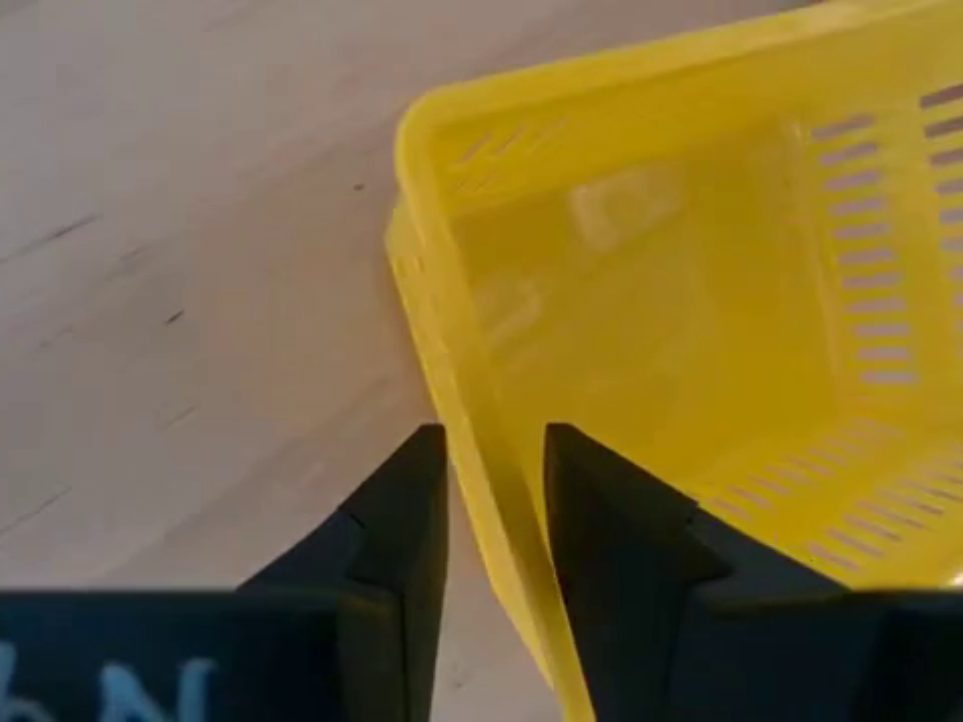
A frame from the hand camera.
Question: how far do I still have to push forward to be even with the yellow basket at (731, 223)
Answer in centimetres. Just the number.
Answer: 8

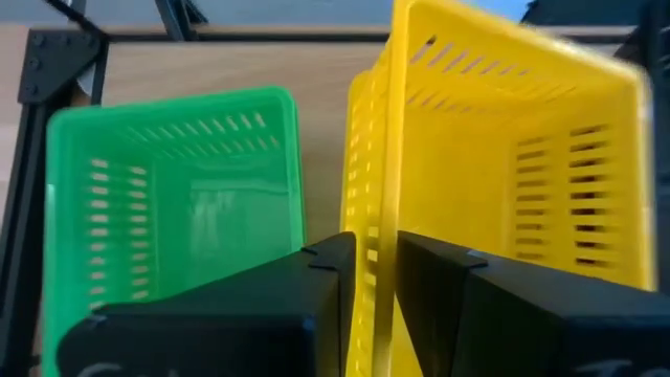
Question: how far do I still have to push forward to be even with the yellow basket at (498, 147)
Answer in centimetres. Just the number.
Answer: 9

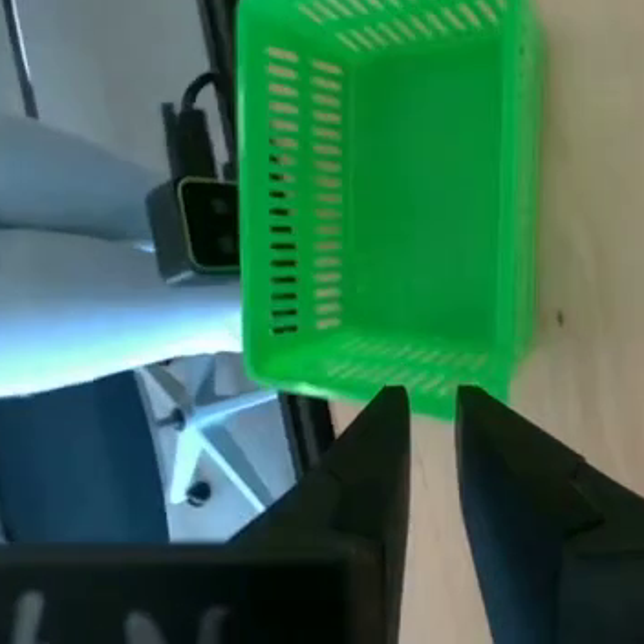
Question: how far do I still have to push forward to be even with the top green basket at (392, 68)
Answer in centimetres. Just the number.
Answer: 18

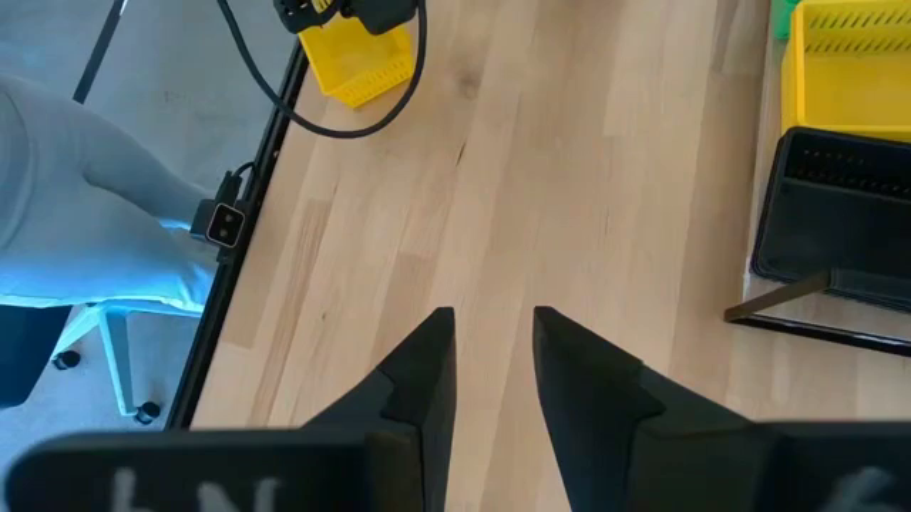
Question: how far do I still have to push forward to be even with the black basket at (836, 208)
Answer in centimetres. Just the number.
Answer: 26

